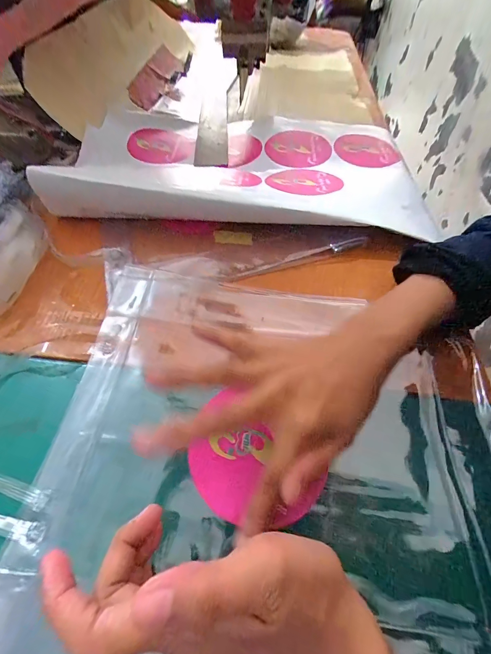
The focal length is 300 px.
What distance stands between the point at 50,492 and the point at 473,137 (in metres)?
1.259

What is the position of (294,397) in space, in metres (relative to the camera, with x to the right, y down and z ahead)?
(0.030, 0.043, 0.181)

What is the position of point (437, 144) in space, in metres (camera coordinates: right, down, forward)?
(0.700, -0.667, 1.086)

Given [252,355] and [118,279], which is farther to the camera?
[118,279]

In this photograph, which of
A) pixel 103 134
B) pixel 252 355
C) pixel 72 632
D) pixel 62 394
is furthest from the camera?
pixel 103 134

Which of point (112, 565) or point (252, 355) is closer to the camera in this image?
point (112, 565)

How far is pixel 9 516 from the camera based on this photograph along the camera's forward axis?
184 millimetres

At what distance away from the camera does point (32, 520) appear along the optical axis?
0.183 m

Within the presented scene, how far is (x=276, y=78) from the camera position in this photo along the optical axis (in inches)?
23.07

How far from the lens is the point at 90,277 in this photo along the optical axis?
0.966ft

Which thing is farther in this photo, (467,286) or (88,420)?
(467,286)

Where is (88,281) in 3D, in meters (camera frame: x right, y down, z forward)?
(-0.153, -0.045, 0.291)

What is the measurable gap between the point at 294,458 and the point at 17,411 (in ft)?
0.674

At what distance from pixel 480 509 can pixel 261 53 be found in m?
0.610

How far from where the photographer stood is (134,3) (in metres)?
0.597

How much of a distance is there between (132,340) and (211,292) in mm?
84

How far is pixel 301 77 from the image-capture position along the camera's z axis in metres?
0.554

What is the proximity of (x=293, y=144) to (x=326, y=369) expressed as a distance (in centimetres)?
38.9

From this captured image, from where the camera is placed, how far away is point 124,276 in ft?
0.944

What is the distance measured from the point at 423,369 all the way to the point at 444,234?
109.4 cm

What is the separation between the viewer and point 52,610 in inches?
4.49

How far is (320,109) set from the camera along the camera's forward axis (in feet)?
2.023

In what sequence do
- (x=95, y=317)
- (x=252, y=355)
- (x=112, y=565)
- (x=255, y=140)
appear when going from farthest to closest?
1. (x=255, y=140)
2. (x=95, y=317)
3. (x=252, y=355)
4. (x=112, y=565)
